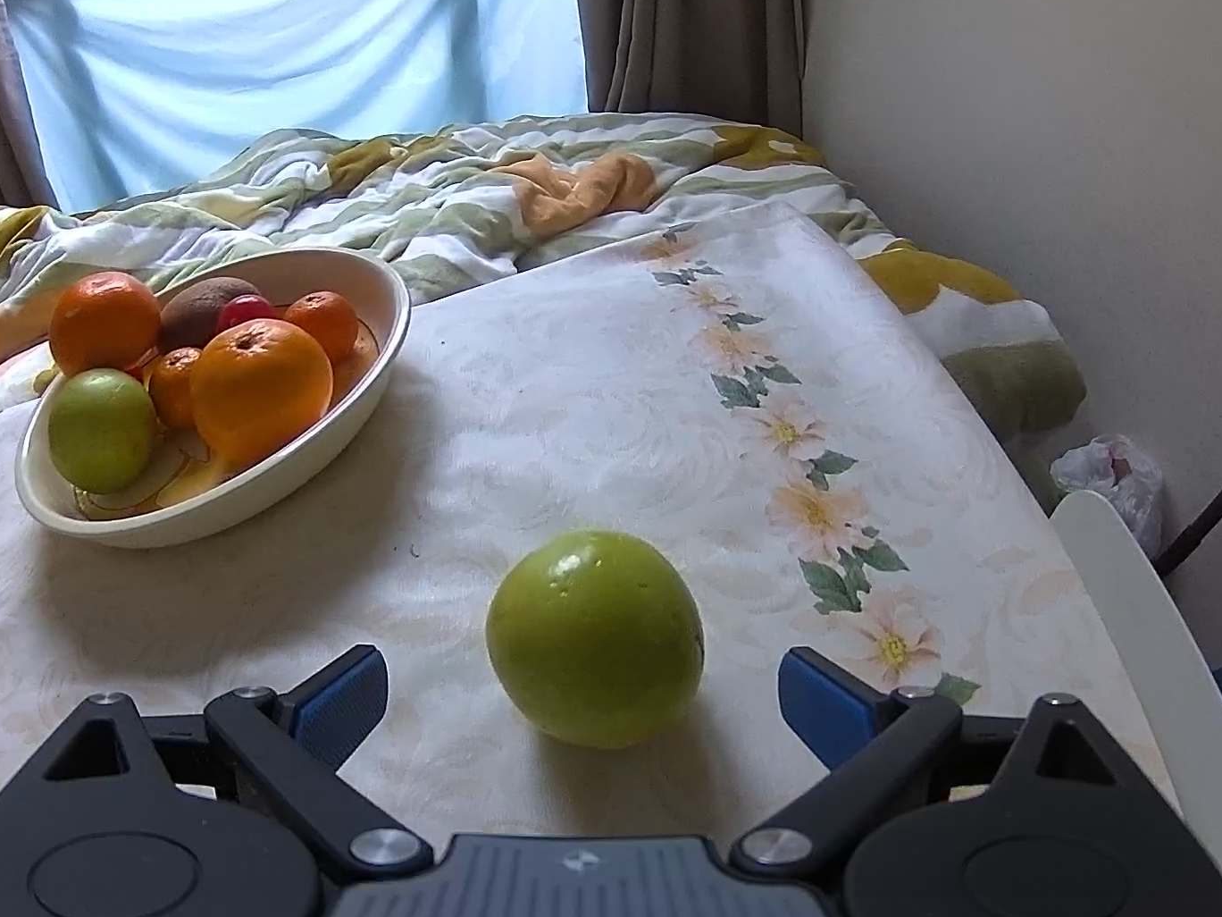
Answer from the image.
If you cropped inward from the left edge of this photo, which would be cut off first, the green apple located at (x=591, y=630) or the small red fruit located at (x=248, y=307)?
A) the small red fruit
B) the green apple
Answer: A
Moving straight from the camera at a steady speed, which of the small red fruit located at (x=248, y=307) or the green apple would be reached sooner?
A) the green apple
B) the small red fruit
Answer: A
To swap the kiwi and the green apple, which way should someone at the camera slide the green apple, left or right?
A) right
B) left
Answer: B
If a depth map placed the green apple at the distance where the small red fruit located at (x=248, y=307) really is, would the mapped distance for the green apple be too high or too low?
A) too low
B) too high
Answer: B
